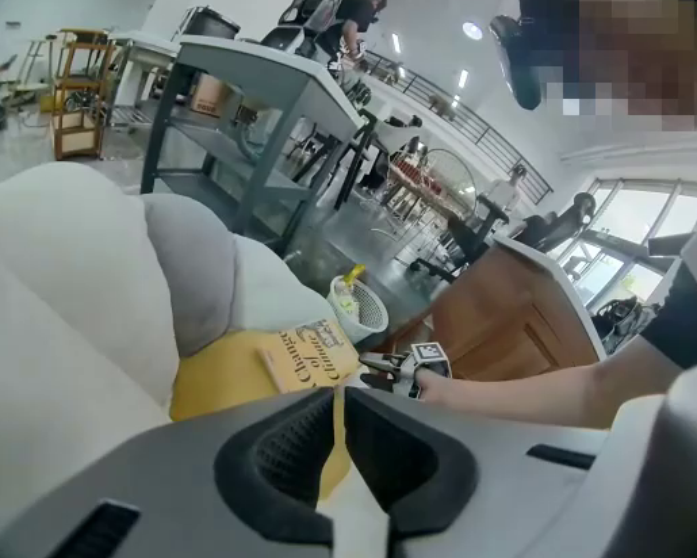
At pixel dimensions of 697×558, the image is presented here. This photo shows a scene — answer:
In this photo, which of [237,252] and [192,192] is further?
[192,192]

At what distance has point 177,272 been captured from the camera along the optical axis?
299mm

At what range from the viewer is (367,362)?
447mm

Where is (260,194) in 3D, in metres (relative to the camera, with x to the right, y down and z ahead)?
(-0.262, -0.257, 0.564)

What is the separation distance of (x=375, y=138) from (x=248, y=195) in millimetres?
1111

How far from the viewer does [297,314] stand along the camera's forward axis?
543mm

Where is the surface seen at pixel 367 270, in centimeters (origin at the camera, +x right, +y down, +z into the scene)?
(9.2, -4.3, 99.3)

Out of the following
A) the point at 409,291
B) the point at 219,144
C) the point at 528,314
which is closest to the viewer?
the point at 528,314

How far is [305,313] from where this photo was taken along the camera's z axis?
1.863 feet

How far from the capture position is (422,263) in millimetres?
1561

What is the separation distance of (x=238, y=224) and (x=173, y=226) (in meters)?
0.295

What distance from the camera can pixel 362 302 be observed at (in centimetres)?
98.4

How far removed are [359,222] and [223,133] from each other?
43.53 inches

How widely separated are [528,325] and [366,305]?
0.665m

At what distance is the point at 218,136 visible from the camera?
794mm

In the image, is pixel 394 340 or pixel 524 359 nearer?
pixel 524 359

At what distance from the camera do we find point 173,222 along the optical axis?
289 millimetres
